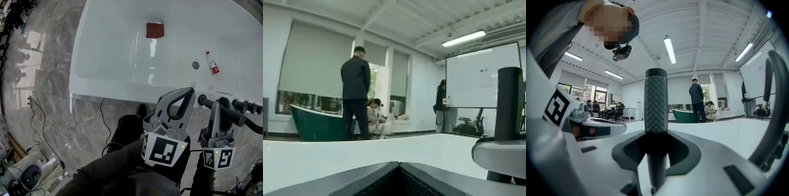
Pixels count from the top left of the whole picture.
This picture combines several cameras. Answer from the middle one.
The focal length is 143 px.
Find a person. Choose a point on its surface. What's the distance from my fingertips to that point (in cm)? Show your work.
Where the fingertips would meet: at (406, 159), depth: about 11.0 cm
Person: at (356, 94), depth: about 203.5 cm
Ahead = object depth - fingertip depth = 203.5 - 11.0 = 192.5 cm
Right of the fingertips: about -59.1 cm
Down from the fingertips: about -4.5 cm
Distance = sqrt(ahead^2 + right^2 + down^2) = sqrt(192.5^2 + (-59.1)^2 + (-4.5)^2) = 201.4 cm
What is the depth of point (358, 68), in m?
2.07
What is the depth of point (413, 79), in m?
4.34
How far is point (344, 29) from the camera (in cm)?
320.3
